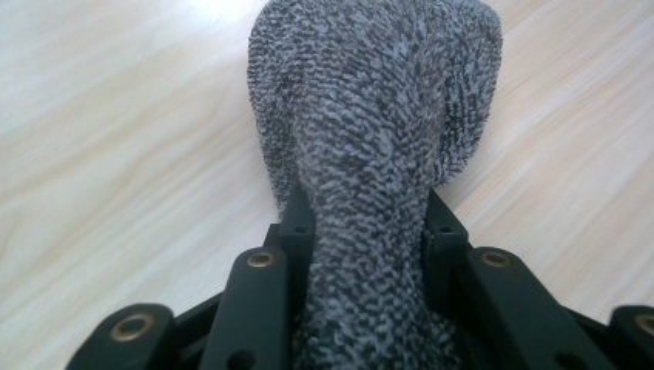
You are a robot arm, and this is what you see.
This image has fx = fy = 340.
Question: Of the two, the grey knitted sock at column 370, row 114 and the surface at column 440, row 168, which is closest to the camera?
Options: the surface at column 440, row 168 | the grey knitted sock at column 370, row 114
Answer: the grey knitted sock at column 370, row 114

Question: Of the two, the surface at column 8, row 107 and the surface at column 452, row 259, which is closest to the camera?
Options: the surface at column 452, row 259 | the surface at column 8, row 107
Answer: the surface at column 452, row 259

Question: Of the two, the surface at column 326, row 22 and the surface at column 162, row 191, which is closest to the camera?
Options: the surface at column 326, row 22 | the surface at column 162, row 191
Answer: the surface at column 326, row 22

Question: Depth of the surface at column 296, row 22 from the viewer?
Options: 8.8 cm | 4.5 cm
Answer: 8.8 cm

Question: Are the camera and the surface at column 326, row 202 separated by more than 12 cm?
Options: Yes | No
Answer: No

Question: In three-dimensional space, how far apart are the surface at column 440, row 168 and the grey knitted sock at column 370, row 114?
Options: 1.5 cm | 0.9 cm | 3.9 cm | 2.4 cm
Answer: 3.9 cm

